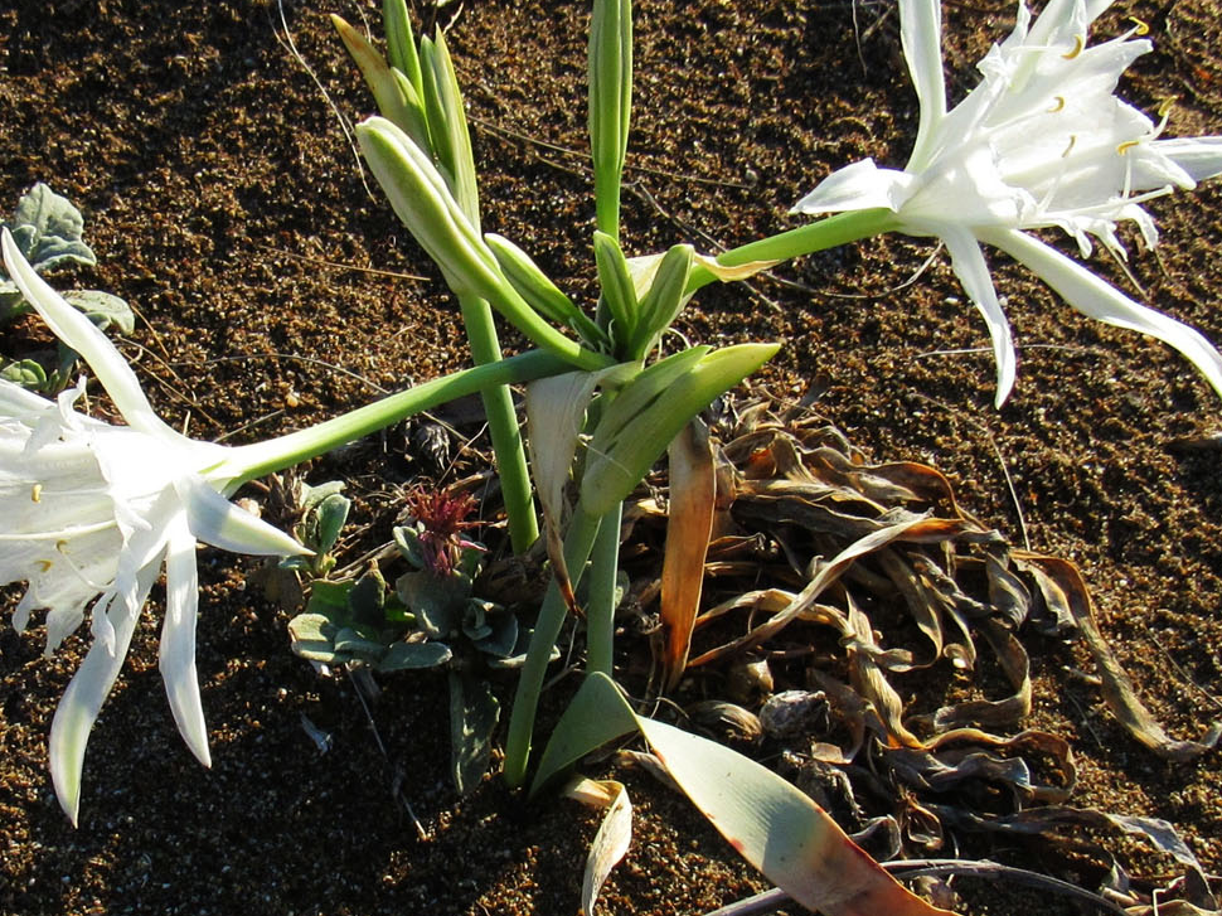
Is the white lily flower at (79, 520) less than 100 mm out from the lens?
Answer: nope
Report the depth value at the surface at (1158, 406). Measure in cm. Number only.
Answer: 39.1
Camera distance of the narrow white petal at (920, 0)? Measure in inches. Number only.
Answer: 10.4
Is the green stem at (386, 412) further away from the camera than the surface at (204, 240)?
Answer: nope
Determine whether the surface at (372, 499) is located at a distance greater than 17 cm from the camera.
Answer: yep
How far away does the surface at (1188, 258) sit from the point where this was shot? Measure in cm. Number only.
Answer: 41.5
